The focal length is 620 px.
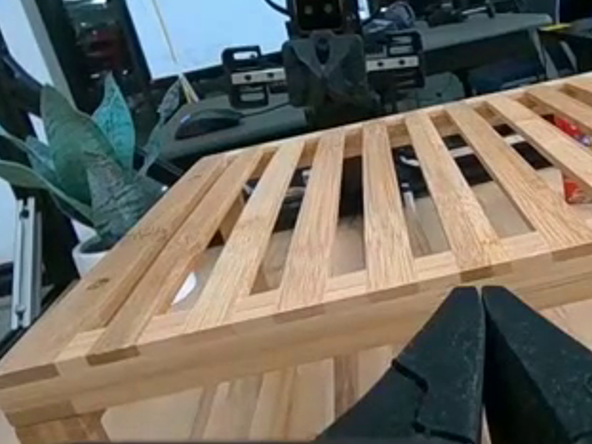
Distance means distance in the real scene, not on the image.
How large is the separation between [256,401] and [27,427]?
0.255 metres

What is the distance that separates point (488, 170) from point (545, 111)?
0.109 metres

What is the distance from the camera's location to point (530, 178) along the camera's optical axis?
0.241 meters

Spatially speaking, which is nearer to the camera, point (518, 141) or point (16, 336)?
point (518, 141)

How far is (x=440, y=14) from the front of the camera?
142.0 cm

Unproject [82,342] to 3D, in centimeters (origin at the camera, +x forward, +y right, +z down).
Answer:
(20.5, -6.2, 3.6)

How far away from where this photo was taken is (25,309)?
2.381ft

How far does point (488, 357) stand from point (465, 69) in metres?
1.173

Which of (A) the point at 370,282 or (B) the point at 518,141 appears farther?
(B) the point at 518,141

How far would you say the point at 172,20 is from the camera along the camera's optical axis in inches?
137.32

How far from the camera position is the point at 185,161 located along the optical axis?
1125 millimetres

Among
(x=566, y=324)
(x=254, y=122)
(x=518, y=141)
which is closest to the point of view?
(x=518, y=141)

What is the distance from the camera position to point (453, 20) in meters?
1.415

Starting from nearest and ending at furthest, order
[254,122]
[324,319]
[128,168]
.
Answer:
[324,319] → [128,168] → [254,122]

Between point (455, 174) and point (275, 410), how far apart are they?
23.1cm

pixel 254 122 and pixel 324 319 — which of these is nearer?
pixel 324 319

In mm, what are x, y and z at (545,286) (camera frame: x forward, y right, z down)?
(178, 76, 20)

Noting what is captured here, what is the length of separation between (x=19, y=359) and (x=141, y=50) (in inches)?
139.59

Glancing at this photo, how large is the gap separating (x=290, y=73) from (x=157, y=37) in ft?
10.405

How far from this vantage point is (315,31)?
57.4 cm

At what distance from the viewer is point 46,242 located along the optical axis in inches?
30.55

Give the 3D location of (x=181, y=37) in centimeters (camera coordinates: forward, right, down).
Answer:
(350.6, -59.3, -100.2)

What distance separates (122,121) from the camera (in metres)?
0.667
